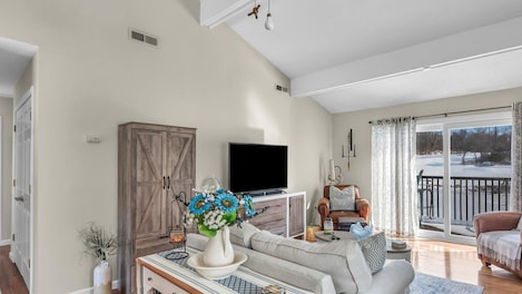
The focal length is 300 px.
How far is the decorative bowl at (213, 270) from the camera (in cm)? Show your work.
Edge pixels: (186, 261), (247, 259)
True span ~ 35.0 cm
Span in pixels = sqrt((247 - 186)**2 + (261 - 259)**2) = 61 px
Distance = focal length * true span / span in pixels = 300 * 35.0 / 61 = 172.1 cm
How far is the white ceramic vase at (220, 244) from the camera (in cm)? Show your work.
Edge pixels: (221, 228), (221, 266)
True span ~ 22.5 cm
Span in pixels = 266 - 228 = 38 px
Distance = focal length * true span / span in pixels = 300 * 22.5 / 38 = 177.6 cm
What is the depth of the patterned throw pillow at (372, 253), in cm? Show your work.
Edge pixels: (366, 236), (380, 270)
True span ~ 23.9 cm
Span in pixels = sqrt((380 - 366)**2 + (270 - 236)**2) = 37 px
Distance = focal length * true span / span in pixels = 300 * 23.9 / 37 = 193.8 cm
